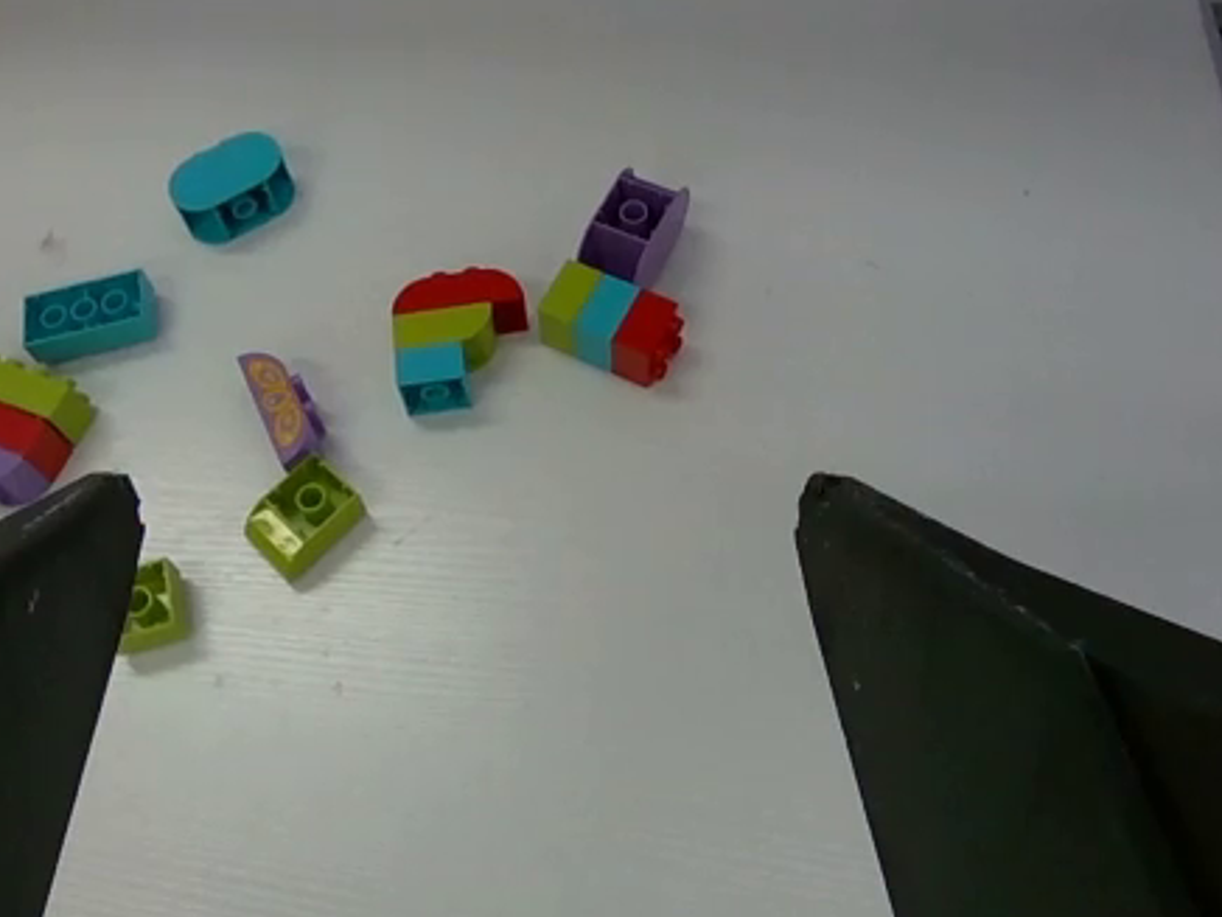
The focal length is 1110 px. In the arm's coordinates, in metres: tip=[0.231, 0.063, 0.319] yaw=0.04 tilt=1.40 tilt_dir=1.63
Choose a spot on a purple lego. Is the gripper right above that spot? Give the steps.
Purple lego: at (634, 228)
Where the gripper would land: (571, 826)
Gap right in the image: about 0.044 m
Gap up in the image: about 0.256 m
Image right, in the arm's axes = (cos(yaw), sin(yaw)) = (cos(0.04), sin(0.04)) = (0.999, 0.040)
Image up, in the arm's axes = (-sin(yaw), cos(yaw)) = (-0.040, 0.999)
Move = gap right * image right + gap up * image up = 0.044 * (0.999, 0.040) + 0.256 * (-0.040, 0.999) = (0.034, 0.258) m
New position = tip + move = (0.231, 0.063) + (0.034, 0.258) = (0.265, 0.321) m
Distance to move = sqrt(0.034^2 + 0.258^2) = 0.260 m
Lined up (within 0.02 m)? 0.260 >= 0.02, so no
